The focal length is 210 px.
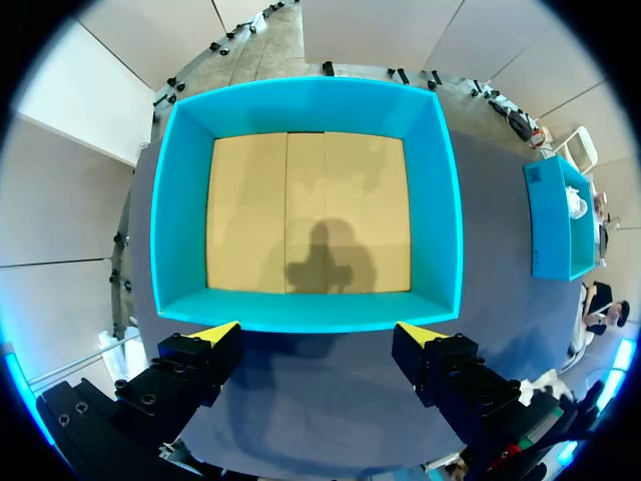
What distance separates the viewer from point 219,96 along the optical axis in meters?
0.217

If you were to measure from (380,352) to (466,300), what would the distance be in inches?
8.09

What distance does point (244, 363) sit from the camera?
34.3 centimetres

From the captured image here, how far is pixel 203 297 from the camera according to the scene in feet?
0.925

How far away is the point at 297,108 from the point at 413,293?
34.4 cm

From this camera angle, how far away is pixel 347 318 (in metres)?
0.227

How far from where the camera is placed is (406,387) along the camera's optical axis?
34.5cm

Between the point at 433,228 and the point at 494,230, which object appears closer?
the point at 433,228

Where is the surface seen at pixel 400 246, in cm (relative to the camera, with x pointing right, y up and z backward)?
(13.8, 0.0, -34.1)

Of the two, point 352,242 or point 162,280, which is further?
point 352,242

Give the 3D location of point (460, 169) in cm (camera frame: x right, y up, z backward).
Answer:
(29.1, 15.6, -34.6)

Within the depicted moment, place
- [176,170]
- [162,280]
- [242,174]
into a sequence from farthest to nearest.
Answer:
[242,174] → [176,170] → [162,280]

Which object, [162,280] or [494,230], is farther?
[494,230]

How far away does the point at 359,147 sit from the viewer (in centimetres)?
33.8

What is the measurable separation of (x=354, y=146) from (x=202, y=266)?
33.5cm

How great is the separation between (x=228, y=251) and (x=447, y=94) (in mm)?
1861

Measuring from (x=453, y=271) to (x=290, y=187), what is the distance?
0.887ft

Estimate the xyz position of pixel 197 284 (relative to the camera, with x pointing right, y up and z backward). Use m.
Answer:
(-0.200, -0.063, -0.307)

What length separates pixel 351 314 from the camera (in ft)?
0.780

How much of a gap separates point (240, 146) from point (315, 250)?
0.756 feet

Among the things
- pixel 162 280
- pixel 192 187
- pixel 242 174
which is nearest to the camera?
pixel 162 280

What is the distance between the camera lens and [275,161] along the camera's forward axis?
33.8 cm

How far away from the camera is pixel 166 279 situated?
0.224 m
